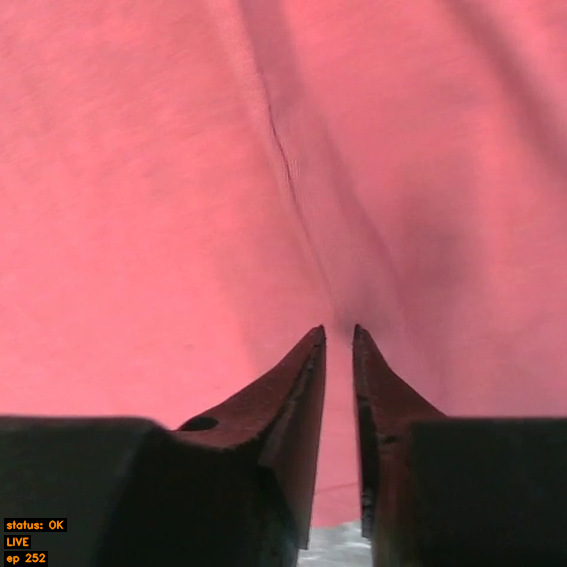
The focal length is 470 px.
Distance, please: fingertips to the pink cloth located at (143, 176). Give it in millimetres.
About 79 mm
